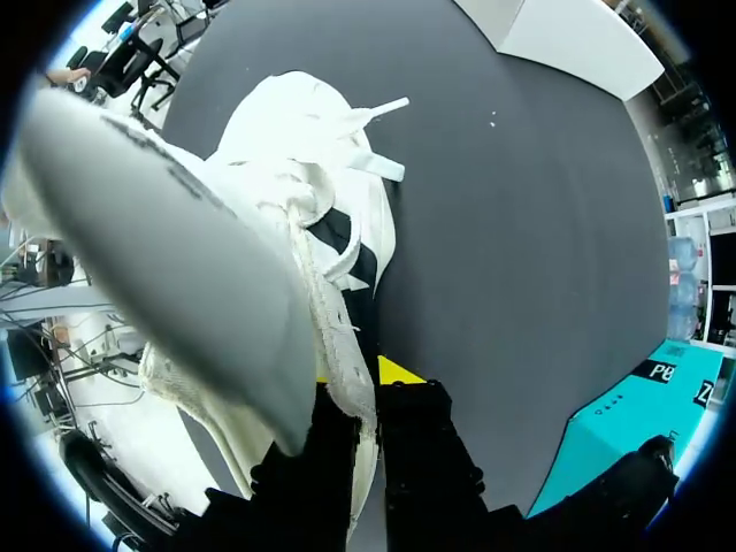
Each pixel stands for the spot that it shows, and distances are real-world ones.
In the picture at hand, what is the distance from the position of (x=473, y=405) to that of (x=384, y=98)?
258 millimetres

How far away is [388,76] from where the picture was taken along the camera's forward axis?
0.16 meters

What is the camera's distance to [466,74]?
161 mm

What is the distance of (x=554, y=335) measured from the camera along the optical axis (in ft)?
0.51

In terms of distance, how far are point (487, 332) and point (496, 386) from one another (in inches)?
1.92

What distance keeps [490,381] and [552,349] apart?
0.213ft

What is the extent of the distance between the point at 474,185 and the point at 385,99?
101 mm

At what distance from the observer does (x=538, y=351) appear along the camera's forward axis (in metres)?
0.16

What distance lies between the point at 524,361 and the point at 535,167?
0.16 m

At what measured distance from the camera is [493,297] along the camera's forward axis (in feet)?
0.52

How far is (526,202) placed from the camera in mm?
159

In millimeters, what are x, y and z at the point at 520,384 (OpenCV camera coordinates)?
(126, 94, 157)

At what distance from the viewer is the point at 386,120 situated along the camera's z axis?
16.4cm

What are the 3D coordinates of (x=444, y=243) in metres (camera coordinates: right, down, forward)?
(0.052, -0.019, 0.161)

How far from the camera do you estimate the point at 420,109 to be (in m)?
0.16

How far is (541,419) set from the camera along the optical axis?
0.507 feet

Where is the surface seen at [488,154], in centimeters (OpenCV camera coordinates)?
(9.5, -9.2, 16.0)
